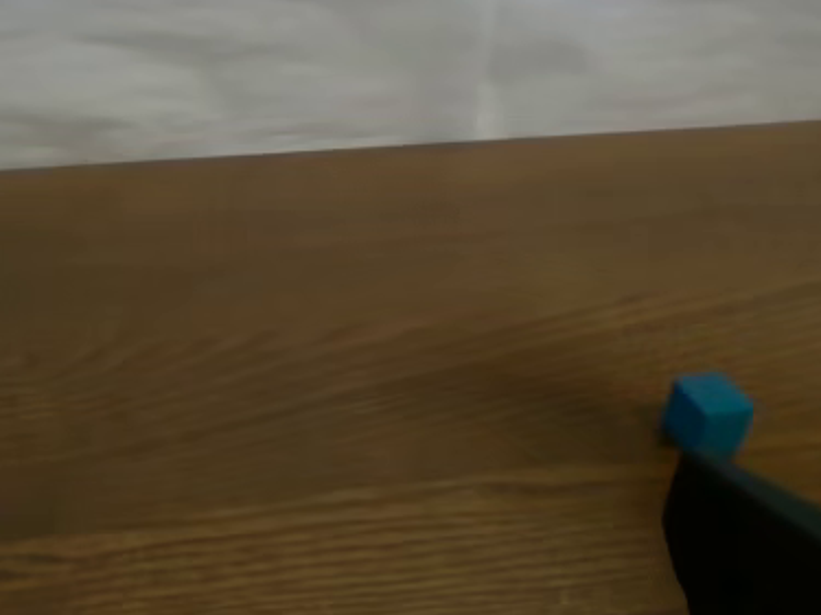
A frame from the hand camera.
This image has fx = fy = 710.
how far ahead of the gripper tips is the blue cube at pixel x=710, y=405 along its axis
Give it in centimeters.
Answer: 19.7 centimeters more.
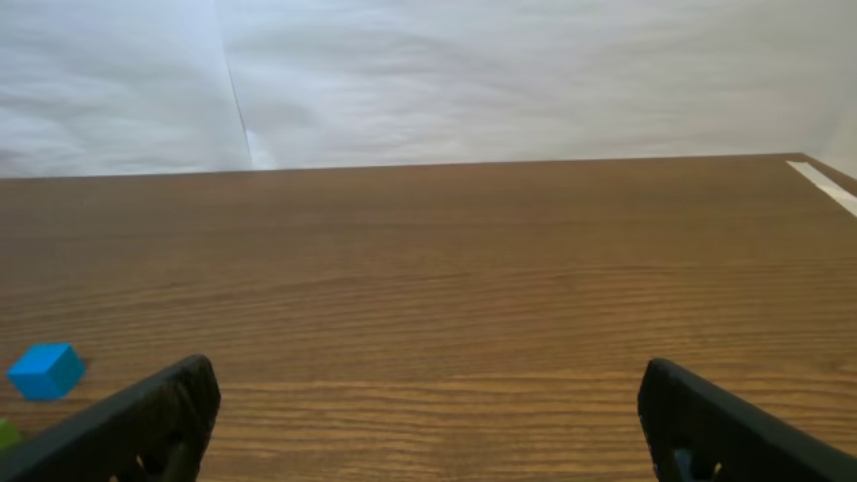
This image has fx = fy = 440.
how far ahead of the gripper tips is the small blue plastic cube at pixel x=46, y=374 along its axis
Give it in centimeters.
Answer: 14.2 centimeters more.
